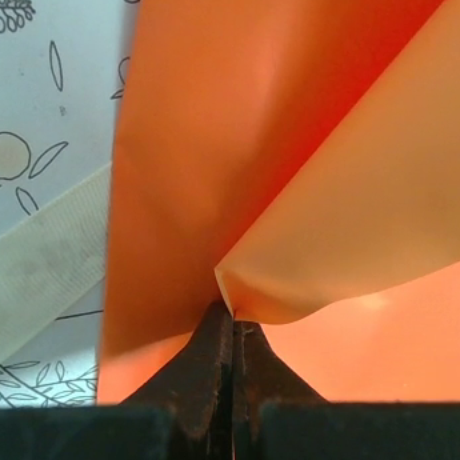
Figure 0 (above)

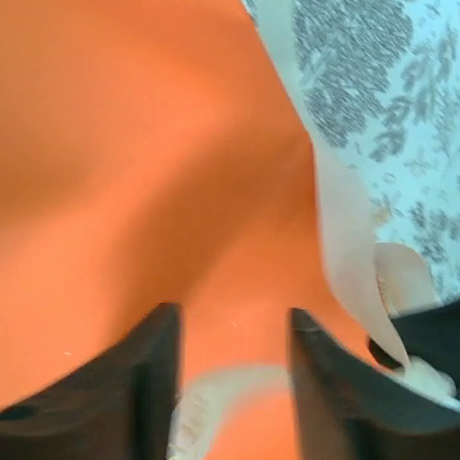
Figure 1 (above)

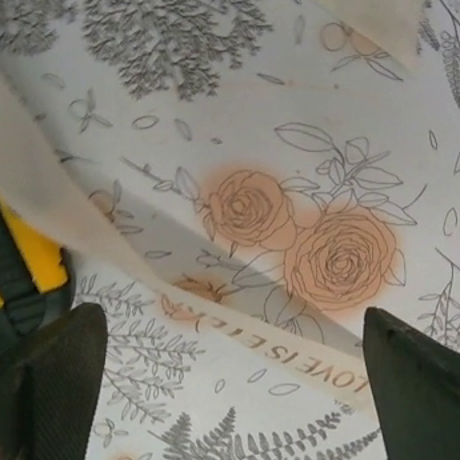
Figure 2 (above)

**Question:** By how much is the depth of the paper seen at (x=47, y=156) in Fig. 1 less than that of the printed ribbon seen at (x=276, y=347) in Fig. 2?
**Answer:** 27 millimeters.

